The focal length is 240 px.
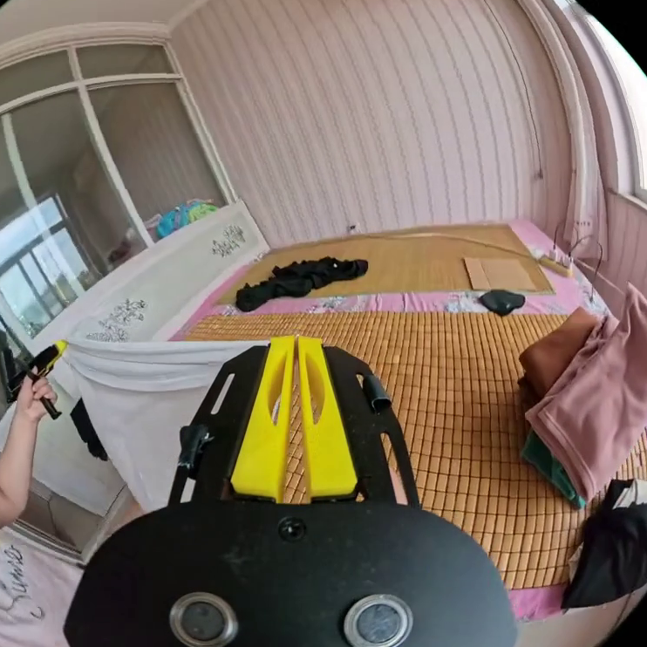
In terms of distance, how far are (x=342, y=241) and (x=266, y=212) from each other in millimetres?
704

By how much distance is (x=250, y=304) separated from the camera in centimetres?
125.7

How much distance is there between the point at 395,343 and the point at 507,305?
0.456m

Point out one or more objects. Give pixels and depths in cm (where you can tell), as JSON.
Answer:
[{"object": "crumpled black garment", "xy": [299, 276], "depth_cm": 129.4}, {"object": "bamboo mat", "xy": [440, 398], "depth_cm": 58.9}, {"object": "white short sleeve", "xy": [135, 412]}]

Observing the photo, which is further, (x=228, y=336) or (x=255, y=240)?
(x=255, y=240)

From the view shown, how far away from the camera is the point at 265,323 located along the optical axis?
1120 mm

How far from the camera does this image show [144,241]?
118.2cm

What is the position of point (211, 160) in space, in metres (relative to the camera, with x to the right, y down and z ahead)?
(-0.874, -1.361, 1.617)

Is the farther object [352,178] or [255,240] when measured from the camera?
[255,240]

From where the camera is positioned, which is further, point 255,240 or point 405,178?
point 255,240

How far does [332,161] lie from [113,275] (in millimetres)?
1570

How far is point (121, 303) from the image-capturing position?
1.012 m

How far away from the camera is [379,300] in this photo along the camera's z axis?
1023 mm

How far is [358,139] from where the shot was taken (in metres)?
1.391

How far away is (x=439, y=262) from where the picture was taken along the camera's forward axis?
115.8 cm

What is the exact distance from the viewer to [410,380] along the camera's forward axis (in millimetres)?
662

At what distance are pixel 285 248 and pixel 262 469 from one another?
2054 mm

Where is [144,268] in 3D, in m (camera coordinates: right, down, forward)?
(-1.015, -0.335, 1.142)
